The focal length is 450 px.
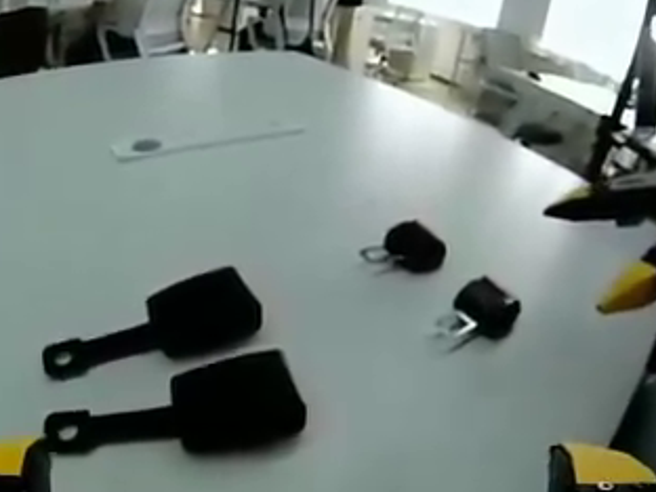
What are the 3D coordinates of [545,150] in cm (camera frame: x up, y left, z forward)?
(53.6, -125.9, 230.9)

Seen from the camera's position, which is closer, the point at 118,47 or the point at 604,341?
the point at 604,341

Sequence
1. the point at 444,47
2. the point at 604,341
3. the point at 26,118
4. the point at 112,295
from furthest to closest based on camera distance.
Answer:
the point at 444,47, the point at 26,118, the point at 604,341, the point at 112,295

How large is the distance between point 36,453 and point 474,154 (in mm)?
768

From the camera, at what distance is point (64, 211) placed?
0.402 m

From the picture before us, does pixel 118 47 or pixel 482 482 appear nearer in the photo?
pixel 482 482

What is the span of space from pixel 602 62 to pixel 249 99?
4.410 meters

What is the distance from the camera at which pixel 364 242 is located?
1.472 feet

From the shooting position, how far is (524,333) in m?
0.371

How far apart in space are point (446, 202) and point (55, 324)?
465 millimetres

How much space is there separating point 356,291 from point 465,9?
5130 millimetres

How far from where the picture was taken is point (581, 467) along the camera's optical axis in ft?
0.288

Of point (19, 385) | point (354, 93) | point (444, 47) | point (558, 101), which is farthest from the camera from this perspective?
point (444, 47)

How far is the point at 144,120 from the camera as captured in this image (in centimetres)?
63.1

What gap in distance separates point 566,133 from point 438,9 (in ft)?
10.646

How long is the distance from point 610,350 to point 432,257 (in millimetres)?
209

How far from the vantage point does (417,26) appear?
13.965 ft

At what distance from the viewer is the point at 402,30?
425.0 cm

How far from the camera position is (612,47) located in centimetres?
350.8

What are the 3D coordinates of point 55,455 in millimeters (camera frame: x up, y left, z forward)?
(-125, 156, 204)

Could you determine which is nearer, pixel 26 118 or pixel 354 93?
pixel 26 118

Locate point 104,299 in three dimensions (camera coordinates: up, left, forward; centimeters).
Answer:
(-4.4, 17.5, 31.8)

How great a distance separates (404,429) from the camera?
0.893 ft
